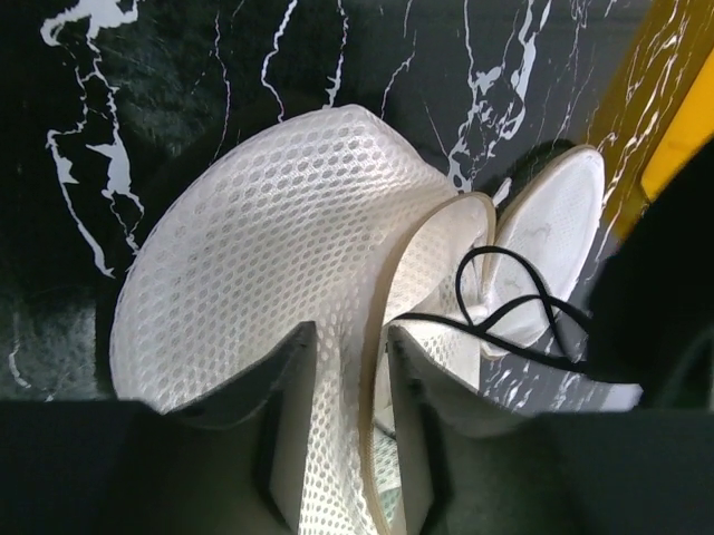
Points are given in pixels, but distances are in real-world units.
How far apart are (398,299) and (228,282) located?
0.065m

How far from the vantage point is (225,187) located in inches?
5.23

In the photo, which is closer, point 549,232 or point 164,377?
point 164,377

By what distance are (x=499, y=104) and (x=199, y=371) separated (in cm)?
18.9

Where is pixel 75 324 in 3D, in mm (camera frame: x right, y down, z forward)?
(-86, 16, 131)

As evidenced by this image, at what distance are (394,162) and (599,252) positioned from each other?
13.29 inches

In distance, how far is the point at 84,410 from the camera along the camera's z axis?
35mm

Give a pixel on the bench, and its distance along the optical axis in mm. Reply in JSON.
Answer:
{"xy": [167, 67], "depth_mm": 119}

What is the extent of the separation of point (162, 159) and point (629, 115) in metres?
0.345

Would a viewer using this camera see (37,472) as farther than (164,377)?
No

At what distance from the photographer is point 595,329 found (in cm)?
13.7

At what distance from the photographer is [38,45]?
3.94 inches

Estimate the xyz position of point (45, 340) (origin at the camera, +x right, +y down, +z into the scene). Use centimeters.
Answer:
(-9.3, 2.0, 12.7)

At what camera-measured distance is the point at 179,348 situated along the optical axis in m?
0.138

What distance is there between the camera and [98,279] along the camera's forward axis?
13.0cm

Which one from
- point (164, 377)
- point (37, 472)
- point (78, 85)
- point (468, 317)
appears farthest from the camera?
point (468, 317)

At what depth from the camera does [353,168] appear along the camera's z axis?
154 mm

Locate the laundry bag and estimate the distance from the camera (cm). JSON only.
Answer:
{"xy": [257, 245], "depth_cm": 14.5}

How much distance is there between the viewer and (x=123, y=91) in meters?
0.114
